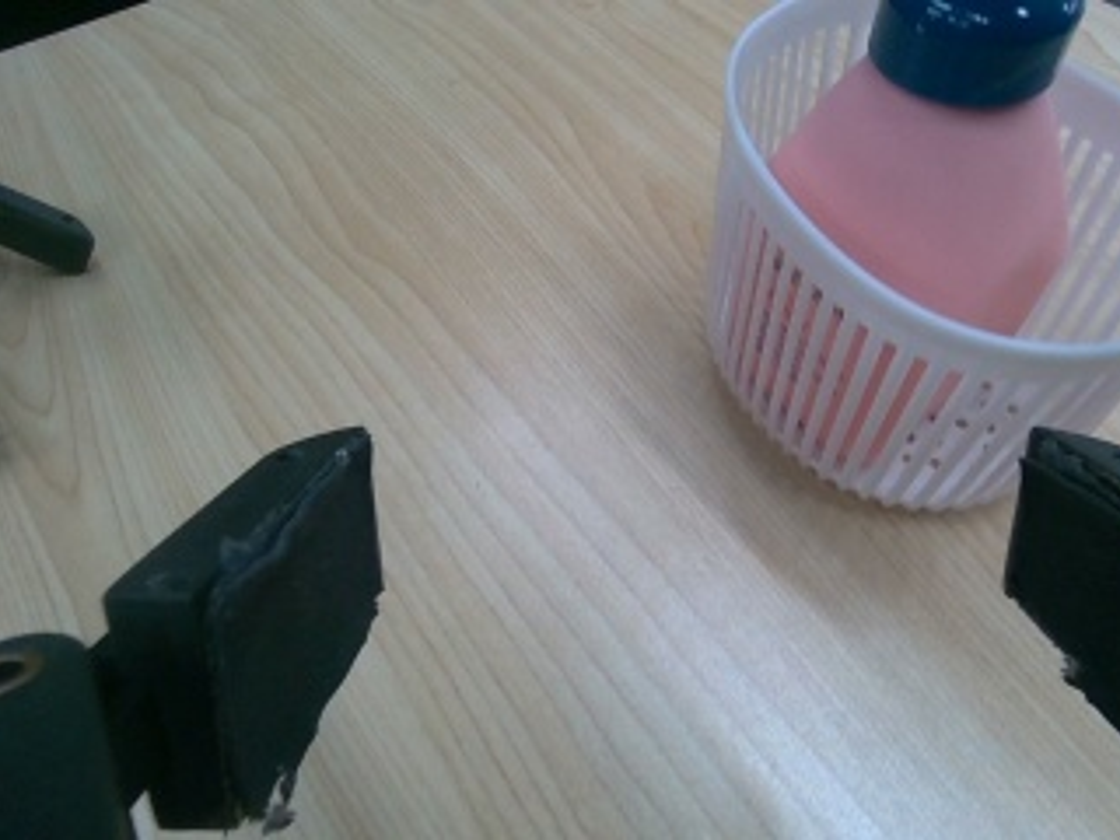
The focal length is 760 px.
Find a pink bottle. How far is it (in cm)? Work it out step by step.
Position in the image: (918, 166)
Opposite edges: (779, 150), (1062, 167)
Size in pixels = √((1062 − 779)² + (167 − 150)²) = 284 px
Actual size ≈ 6.3 cm
Depth = focal length × actual size / size in pixels = 760 × 6.3 / 284 = 16.9 cm
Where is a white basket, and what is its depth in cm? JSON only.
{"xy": [831, 344], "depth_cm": 17.9}
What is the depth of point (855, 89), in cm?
16.6
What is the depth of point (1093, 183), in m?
0.198
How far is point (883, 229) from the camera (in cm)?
16.7
